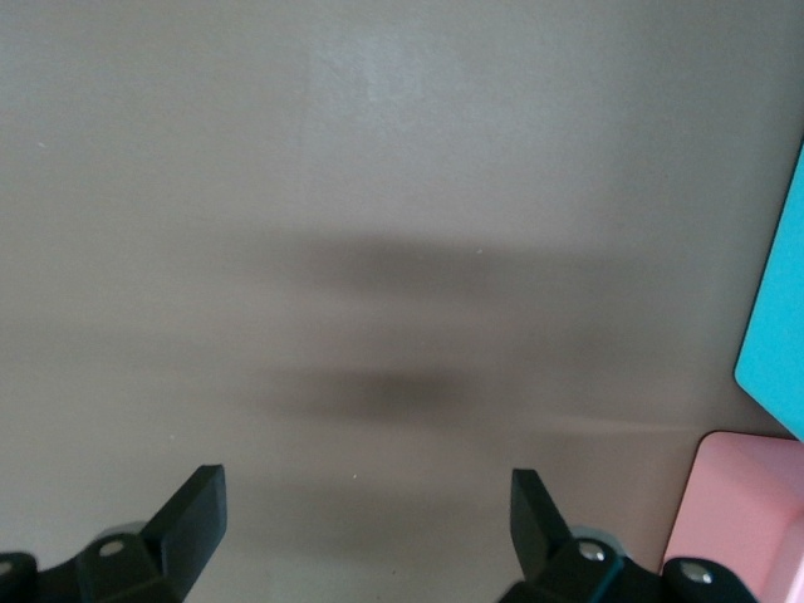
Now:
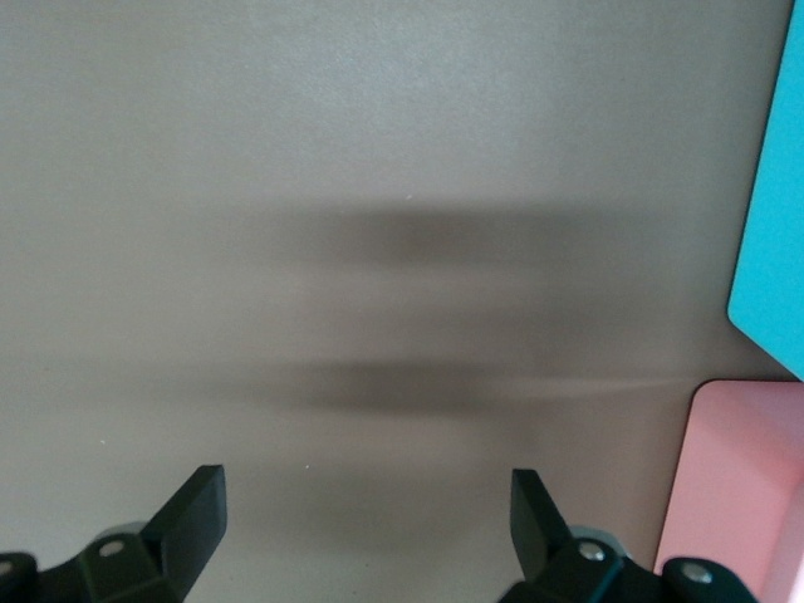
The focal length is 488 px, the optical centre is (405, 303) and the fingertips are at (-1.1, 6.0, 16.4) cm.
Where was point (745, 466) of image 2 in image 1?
[746, 505]
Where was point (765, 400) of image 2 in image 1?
[766, 452]
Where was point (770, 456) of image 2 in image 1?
[770, 498]
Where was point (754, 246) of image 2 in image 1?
[766, 312]
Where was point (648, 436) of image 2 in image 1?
[656, 475]
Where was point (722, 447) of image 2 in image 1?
[725, 489]
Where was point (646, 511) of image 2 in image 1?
[648, 541]
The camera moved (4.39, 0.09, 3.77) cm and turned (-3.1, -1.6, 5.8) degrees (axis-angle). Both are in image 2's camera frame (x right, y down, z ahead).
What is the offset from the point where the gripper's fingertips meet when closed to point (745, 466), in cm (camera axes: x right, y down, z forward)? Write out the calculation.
Match in image 1: (746, 505)
Lens distortion: small
Corrected for the turn = (746, 505) rotated by (3.1, 1.6, -5.8) degrees = (777, 443)
Parallax in x = 777 - 745 = 32 px
Pixels from centre = 777 - 405 = 372 px
Depth = (focal length * move right - pixels from centre * move ahead) / parallax = (488 * 4.39 - 372 * 3.77) / 32 = (2142.32 - 1402.44) / 32 = 739.88 / 32 = 23.1 cm
Right of the camera ≈ 16.3 cm
Down from the camera ≈ 7.8 cm
From the fingertips = (right, down, depth) - fingertips = (16.3, 7.8, 23.1) - (-1.1, 6.0, 16.4) = (17.4, 1.8, 6.7) cm
Is that point where the fingertips would close? no
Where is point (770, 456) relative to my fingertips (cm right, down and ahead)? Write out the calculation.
Match in image 1: (770, 498)
Lens distortion: small
Corrected for the turn = (770, 498) rotated by (3.1, 1.6, -5.8) degrees = (802, 434)
Parallax in x = 802 - 770 = 32 px
Pixels from centre = 802 - 405 = 397 px
Depth = (focal length * move right - pixels from centre * move ahead) / parallax = (488 * 4.39 - 397 * 3.77) / 32 = (2142.32 - 1496.69) / 32 = 645.63 / 32 = 20.2 cm
Right of the camera ≈ 15.4 cm
Down from the camera ≈ 6.5 cm
From the fingertips = (right, down, depth) - fingertips = (15.4, 6.5, 20.2) - (-1.1, 6.0, 16.4) = (16.5, 0.5, 3.8) cm
Is that point where the fingertips would close? no
